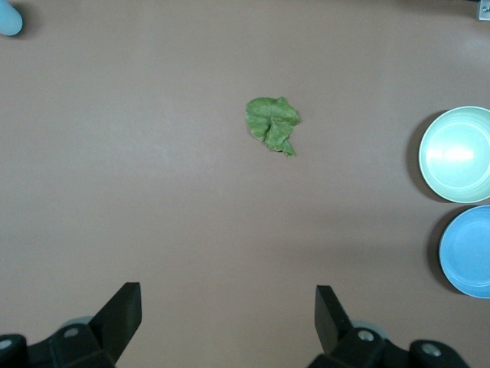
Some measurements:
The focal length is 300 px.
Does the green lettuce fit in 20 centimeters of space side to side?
yes
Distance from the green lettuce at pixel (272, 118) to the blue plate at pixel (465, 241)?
48.7 centimeters
